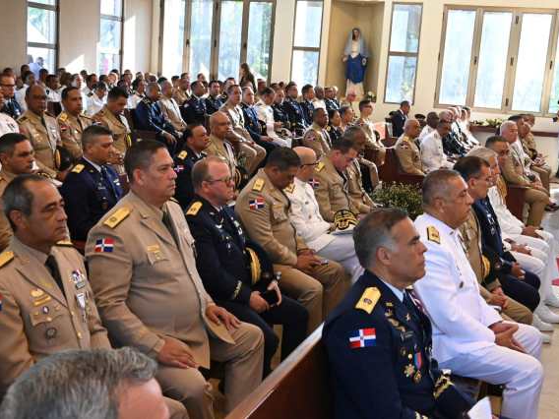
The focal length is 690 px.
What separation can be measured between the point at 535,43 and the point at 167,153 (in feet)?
40.6

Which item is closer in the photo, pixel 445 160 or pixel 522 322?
pixel 522 322

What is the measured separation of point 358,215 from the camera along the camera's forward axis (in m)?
5.31

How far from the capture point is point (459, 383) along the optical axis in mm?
2807

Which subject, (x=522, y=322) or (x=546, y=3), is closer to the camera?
(x=522, y=322)

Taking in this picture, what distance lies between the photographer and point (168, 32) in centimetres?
1621

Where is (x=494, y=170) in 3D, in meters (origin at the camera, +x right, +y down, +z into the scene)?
(1.46, -0.26, 4.70)

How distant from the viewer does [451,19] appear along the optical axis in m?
14.0

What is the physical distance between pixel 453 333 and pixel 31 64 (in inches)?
451

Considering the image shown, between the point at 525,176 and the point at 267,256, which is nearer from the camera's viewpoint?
the point at 267,256

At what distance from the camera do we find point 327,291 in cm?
407

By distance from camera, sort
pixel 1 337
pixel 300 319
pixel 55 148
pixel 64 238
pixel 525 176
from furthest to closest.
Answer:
pixel 525 176, pixel 55 148, pixel 300 319, pixel 64 238, pixel 1 337

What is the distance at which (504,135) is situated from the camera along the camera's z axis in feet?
23.9

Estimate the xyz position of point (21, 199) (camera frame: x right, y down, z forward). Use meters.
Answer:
(-0.86, -0.03, 2.30)

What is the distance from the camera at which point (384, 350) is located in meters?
2.02

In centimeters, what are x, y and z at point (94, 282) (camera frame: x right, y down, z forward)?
(-69, 27, 260)

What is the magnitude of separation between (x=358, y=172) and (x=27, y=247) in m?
4.09

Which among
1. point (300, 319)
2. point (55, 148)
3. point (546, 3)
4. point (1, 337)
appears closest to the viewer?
point (1, 337)

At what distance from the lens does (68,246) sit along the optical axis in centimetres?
248

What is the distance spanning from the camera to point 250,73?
44.5 feet

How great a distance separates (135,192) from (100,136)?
139 centimetres

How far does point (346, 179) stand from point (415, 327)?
3.35 m

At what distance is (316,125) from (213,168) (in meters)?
5.43
